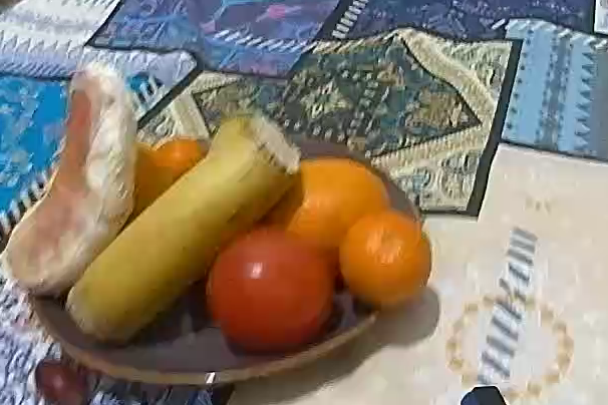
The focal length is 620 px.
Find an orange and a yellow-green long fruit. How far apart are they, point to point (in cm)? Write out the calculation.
Orange: at (385, 256), depth ≈ 23.9 cm
Yellow-green long fruit: at (168, 247), depth ≈ 24.0 cm
Gap in the image plane ≈ 8.5 cm
Depth gap = 24.0 - 23.9 = 0.1 cm
Distance = √(gap in the image plane² + depth gap²) = √(8.5² + 0.1²) = 8.5 cm
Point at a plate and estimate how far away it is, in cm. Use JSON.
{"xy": [179, 347], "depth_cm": 25.9}
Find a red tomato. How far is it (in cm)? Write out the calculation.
Pixel: (268, 292)
Edges: (206, 290), (332, 290)
Size in pixels = 332 - 206 = 126 px
Physical size ≈ 5.0 cm
Depth = focal length · physical size / size in pixels = 620 · 5.0 / 126 = 24.6 cm
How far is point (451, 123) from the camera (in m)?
0.378
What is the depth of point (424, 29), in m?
0.443
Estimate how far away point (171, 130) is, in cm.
41.7
